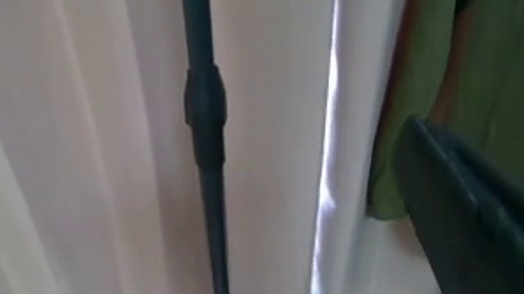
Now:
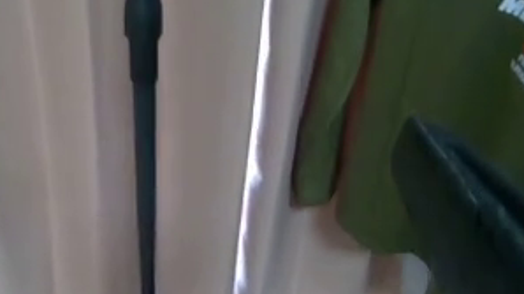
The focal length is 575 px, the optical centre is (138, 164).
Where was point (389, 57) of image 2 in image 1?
[478, 81]
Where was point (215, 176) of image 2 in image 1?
[284, 202]
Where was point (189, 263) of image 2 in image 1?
[261, 280]
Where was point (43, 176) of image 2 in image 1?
[105, 214]
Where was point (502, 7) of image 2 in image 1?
out of view
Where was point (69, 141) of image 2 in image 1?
[129, 183]
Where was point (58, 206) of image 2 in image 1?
[123, 240]
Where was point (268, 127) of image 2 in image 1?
[340, 153]
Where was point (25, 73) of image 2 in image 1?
[77, 123]
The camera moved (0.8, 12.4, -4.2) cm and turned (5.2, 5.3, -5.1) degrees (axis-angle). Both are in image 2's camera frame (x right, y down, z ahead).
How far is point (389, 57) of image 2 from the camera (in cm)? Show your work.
In image 1: (478, 81)
Lens distortion: small
With the camera's turn undone = (478, 81) rotated by (-5.2, -5.3, 5.1) degrees = (411, 163)
Shift in y = 163 - 57 = 106 px
Pixels from centre = 163 - 164 = -1 px
Depth = (focal length × move down - pixels from centre × move ahead) / shift = (575 × 12.4 - (-1) × (-4.2)) / 106 = (7130 - 4.2) / 106 = 7125.8 / 106 = 67.2 cm
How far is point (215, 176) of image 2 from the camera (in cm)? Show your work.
In image 1: (284, 202)
Lens distortion: small
With the camera's turn undone = (284, 202) rotated by (-5.2, -5.3, 5.1) degrees = (224, 264)
Shift in y = 264 - 176 = 88 px
Pixels from centre = 264 - 164 = 100 px
Depth = (focal length × move down - pixels from centre × move ahead) / shift = (575 × 12.4 - 100 × (-4.2)) / 88 = (7130 - (-420)) / 88 = 7550 / 88 = 85.8 cm
